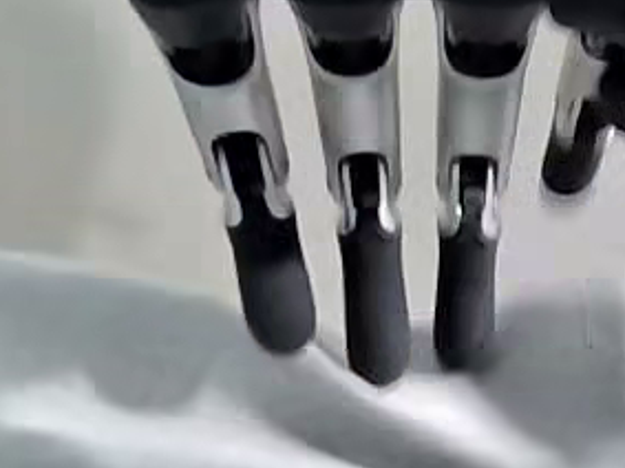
Question: Work out how far the point at (248, 210) is from the camera's viewpoint. Use m. Reply in plain English.
Answer: The photo places the point at (248, 210) at a depth of 0.148 m.

Question: Guess how far the point at (91, 356) is from the lens. Use m. Reply in plain English.
Answer: In this image, the depth of the point at (91, 356) is roughly 0.145 m.

Question: At what distance from the camera does the point at (292, 334) appear in m? Reply in plain English.
Answer: The camera is separated from the point at (292, 334) by 0.127 m.

